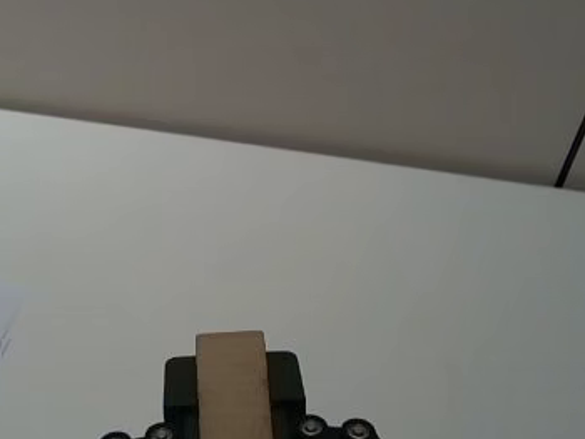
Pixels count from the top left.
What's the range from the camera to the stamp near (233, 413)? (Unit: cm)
15.1 centimetres
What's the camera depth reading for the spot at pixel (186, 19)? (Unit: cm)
37.6 centimetres
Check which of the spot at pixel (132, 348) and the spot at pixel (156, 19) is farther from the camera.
the spot at pixel (156, 19)
